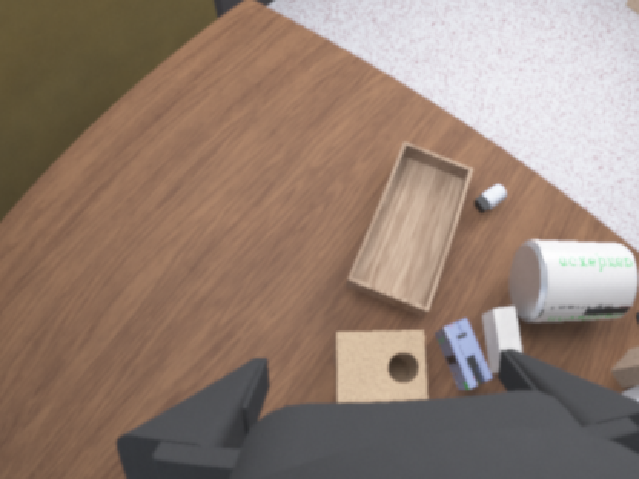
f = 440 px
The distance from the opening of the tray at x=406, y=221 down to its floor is 2.1 cm.
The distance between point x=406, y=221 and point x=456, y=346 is 13.1 cm.
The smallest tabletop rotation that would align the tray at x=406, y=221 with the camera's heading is 21 degrees.
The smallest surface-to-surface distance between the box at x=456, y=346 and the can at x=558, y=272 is 5.1 cm.
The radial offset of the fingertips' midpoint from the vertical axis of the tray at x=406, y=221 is 16.2 cm.
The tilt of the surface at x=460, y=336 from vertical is 89 degrees.
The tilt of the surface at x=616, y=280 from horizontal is 14 degrees.
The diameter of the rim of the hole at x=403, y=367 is 2.5 cm.
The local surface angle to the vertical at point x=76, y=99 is 0 degrees.
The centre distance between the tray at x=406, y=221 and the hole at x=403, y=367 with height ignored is 13.6 cm.
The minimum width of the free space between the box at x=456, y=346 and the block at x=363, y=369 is 2.1 cm.
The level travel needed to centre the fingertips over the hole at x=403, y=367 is 4.8 cm.
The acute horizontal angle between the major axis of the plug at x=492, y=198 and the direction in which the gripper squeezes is 32 degrees.
